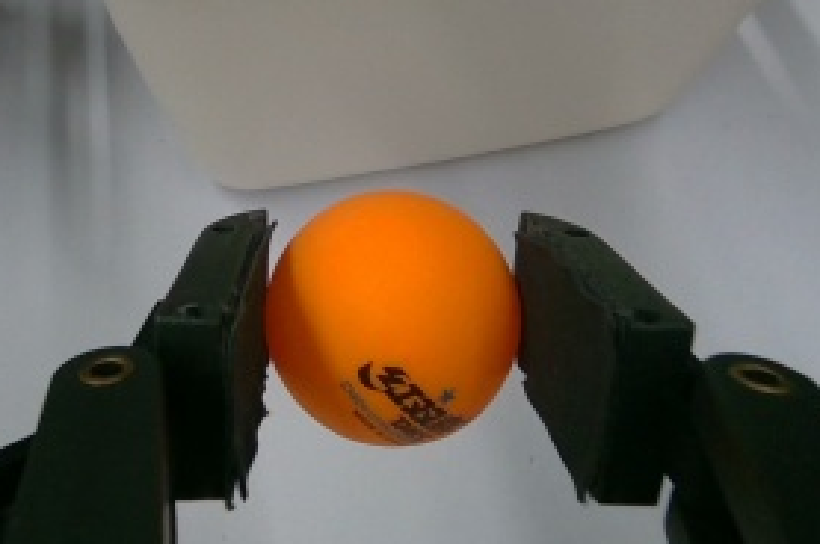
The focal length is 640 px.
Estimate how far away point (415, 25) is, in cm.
20.7
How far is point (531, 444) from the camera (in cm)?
26.1
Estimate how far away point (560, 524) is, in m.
0.248
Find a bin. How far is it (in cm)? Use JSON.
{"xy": [442, 22], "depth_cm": 20.8}
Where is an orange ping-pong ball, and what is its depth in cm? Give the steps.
Pixel: (392, 314)
Edges: (393, 190), (393, 444)
Size in the image = 444 - 190 = 254 px
True size ≈ 3.5 cm
Distance from the camera = focal length × true size / size in the image = 640 × 3.5 / 254 = 8.8 cm
